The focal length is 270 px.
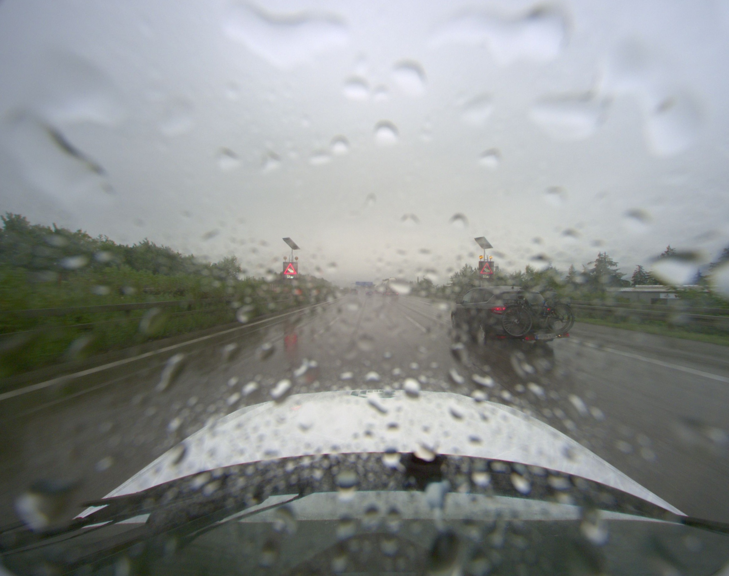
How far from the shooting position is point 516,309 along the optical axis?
5.99 meters

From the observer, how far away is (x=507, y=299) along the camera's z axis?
586cm

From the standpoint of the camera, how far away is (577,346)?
5.59m

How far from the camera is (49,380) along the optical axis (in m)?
5.31

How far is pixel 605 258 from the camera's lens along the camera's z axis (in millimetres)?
74221

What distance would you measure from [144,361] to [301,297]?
16.9 m

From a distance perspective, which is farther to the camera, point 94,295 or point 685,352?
point 94,295

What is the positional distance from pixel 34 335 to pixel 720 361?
1369cm

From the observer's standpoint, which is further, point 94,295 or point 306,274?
point 306,274

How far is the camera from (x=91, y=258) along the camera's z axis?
94.3 ft

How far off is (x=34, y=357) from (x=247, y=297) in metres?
9.19

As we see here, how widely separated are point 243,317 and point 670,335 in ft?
53.9

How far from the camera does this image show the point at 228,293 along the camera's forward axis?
43.1 feet

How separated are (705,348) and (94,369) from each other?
1447 centimetres

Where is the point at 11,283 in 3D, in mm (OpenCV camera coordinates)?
(-6923, -54, 5266)

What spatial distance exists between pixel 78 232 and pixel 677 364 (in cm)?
4579

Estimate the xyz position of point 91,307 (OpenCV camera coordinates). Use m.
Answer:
(-6.89, 0.52, 6.76)

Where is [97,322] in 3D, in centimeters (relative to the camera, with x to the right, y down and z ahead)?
(-664, 87, 666)

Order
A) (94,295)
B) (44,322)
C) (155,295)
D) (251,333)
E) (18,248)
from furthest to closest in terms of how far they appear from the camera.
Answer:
(18,248) → (251,333) → (155,295) → (94,295) → (44,322)

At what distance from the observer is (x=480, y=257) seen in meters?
26.1

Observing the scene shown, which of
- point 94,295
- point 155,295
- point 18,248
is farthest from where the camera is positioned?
point 18,248

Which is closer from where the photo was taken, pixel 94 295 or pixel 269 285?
pixel 94 295

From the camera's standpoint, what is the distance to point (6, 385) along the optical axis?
4.75m
